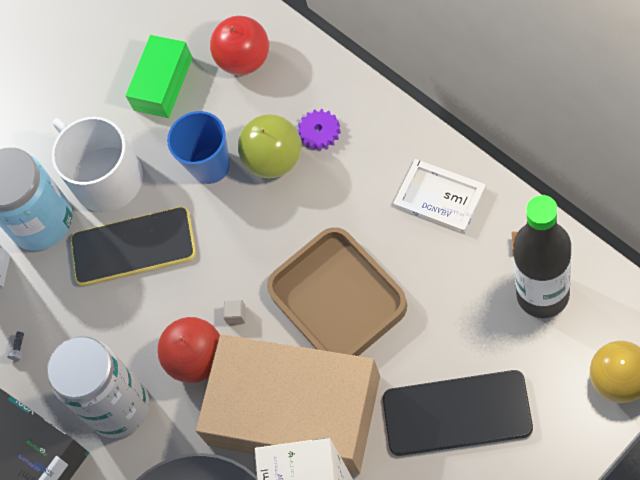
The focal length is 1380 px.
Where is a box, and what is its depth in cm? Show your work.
Pixel: (287, 398)
Endpoints: (207, 387), (371, 417)
Size in the image = sqrt((371 - 207)^2 + (417 - 387)^2) = 167 px
Real size: about 18.1 cm
Depth = focal length * real size / size in the image = 1380 * 18.1 / 167 = 149.6 cm
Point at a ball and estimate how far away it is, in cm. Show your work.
Pixel: (617, 371)
Endpoints: (615, 341), (615, 401)
Size in the image = 401 - 341 = 60 px
Real size: about 6.3 cm
Depth = focal length * real size / size in the image = 1380 * 6.3 / 60 = 144.9 cm
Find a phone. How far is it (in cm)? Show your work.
Pixel: (457, 413)
Endpoints: (386, 423), (528, 402)
Size in the image = sqrt((528 - 386)^2 + (423 - 402)^2) = 144 px
Real size: about 15.6 cm
Depth = focal length * real size / size in the image = 1380 * 15.6 / 144 = 149.5 cm
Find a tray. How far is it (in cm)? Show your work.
Pixel: (440, 196)
Endpoints: (404, 182), (475, 209)
Size in the image = sqrt((475 - 404)^2 + (209 - 182)^2) = 76 px
Real size: about 9.1 cm
Depth = focal length * real size / size in the image = 1380 * 9.1 / 76 = 165.2 cm
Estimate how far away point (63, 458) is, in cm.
152.0
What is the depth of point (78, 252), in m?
1.665
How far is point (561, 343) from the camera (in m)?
1.538
